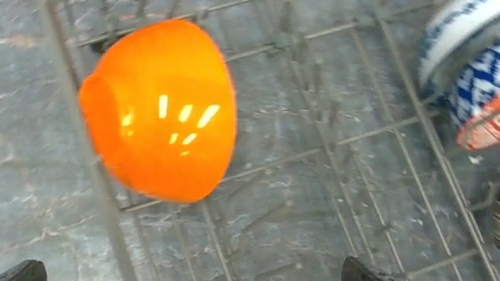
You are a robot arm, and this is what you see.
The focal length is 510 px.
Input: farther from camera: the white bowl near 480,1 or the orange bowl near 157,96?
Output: The white bowl is further away.
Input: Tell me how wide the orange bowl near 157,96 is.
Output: Close to 87 mm.
